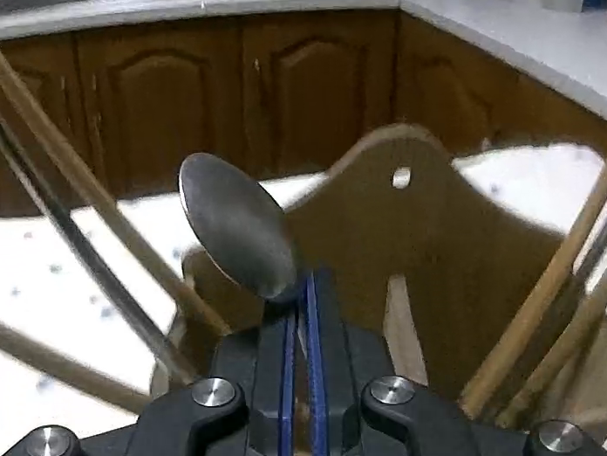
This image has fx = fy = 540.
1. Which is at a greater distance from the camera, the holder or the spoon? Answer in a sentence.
Of the holder and the spoon, the more remote from the camera is the holder.
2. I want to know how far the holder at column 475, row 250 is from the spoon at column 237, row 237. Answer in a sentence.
Measured in 3D, the distance from the holder to the spoon is 105 mm.
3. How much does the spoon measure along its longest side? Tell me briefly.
In real life, the spoon is about 37 mm long.
